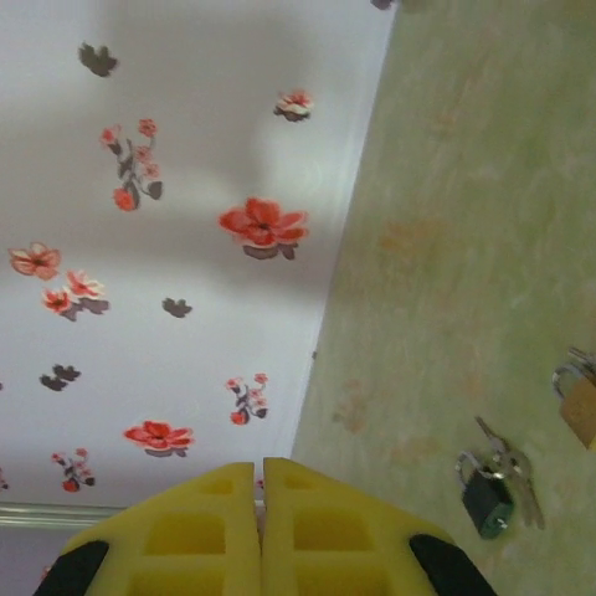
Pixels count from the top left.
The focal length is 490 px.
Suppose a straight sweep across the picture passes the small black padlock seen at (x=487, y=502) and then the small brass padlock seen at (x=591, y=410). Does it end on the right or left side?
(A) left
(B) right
B

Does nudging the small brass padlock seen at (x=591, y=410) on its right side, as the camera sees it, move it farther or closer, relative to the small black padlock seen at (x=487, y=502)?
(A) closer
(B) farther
A

